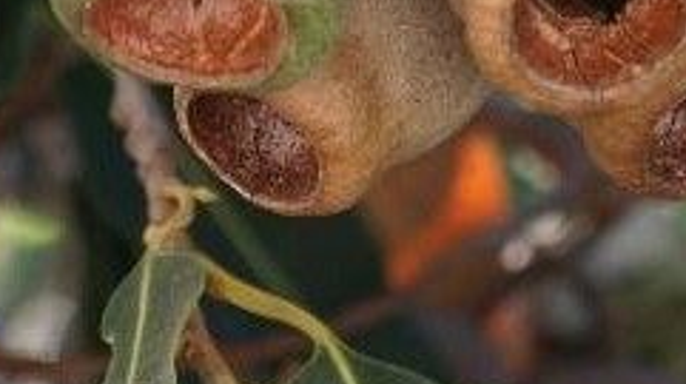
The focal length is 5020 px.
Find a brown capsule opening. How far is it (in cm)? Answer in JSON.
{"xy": [189, 24], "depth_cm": 42.6}
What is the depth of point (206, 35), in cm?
42.7
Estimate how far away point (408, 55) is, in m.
0.449
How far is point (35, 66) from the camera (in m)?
0.660
